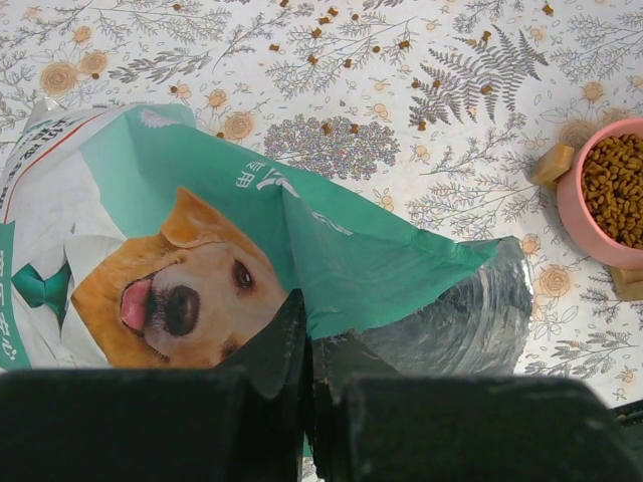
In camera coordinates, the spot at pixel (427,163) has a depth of 41.8 cm.
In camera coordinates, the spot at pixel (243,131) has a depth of 43.2 cm.
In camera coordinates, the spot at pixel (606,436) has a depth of 3.1 cm.
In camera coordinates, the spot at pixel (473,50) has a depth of 44.4 cm.
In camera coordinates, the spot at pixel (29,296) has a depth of 23.0 cm.
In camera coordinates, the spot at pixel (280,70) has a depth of 44.5 cm.
